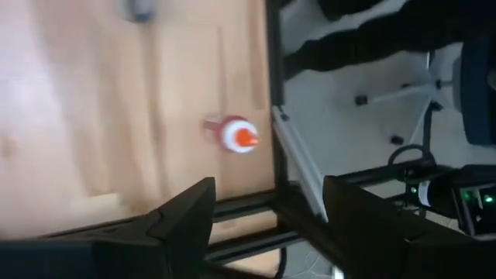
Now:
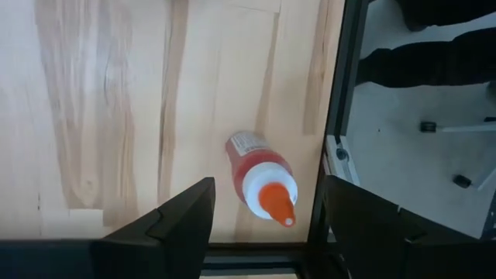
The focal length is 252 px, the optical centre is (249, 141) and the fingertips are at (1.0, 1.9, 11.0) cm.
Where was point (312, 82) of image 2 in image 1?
[254, 72]
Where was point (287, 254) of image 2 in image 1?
[262, 197]
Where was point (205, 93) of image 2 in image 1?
[180, 90]
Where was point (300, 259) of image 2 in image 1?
[273, 198]
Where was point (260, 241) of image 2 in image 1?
[240, 194]
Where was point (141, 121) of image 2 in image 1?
[134, 119]
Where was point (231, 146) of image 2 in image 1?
[207, 122]
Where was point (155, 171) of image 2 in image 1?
[153, 155]
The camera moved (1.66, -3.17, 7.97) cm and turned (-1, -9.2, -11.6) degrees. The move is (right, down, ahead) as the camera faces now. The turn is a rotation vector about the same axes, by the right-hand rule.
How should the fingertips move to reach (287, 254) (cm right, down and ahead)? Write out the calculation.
Same point in image 1: (262, 197)
Lens distortion: small
Without the rotation = (262, 197) rotated by (1, 9.2, 11.6) degrees = (291, 199)
Parallax in y = 199 − 254 = -55 px
Pixels from centre = 199 − 141 = 58 px
Depth = (focal length × move down − pixels from centre × move ahead) / parallax = (252 × (-3.17) − 58 × 7.97) / (-55) = (-798.84 − 462.26) / (-55) = -1261.1 / (-55) = 22.9 cm
Right of the camera = (x − centre x) × depth / focal length = (287 − 249) × 22.9 / 252 = 3.5 cm
Down from the camera = (y − centre y) × depth / focal length = (254 − 141) × 22.9 / 252 = 10.3 cm
From the fingertips = (right, down, depth) − fingertips = (3.5, 10.3, 22.9) − (1.0, 1.9, 11.0) = (2.5, 8.4, 11.9) cm
Between the fingers? no
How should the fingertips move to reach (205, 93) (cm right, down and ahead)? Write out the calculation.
Same point in image 1: (180, 90)
Lens distortion: small
Without the rotation = (180, 90) rotated by (1, 9.2, 11.6) degrees = (233, 78)
Parallax in x = 233 − 205 = 28 px
Pixels from centre = 233 − 249 = -16 px
Depth = (focal length × move right − pixels from centre × move ahead) / parallax = (252 × 1.66 − (-16) × 7.97) / 28 = (418.32 − (-127.52)) / 28 = 545.84 / 28 = 19.5 cm
Right of the camera = (x − centre x) × depth / focal length = (205 − 249) × 19.5 / 252 = -3.4 cm
Down from the camera = (y − centre y) × depth / focal length = (93 − 141) × 19.5 / 252 = -3.7 cm
From the fingertips = (right, down, depth) − fingertips = (-3.4, -3.7, 19.5) − (1.0, 1.9, 11.0) = (-4.4, -5.6, 8.5) cm
Between the fingers? no
